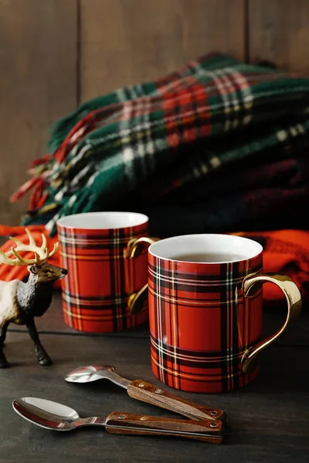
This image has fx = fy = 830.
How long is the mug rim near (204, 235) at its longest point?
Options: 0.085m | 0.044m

0.085m

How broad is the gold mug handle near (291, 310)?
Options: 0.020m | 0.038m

0.038m

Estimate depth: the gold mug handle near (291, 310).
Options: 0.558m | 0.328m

0.558m

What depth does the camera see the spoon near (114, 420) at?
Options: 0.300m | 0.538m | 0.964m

0.538m

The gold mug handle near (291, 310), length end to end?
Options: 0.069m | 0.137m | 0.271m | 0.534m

0.069m

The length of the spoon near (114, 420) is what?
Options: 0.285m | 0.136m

0.136m

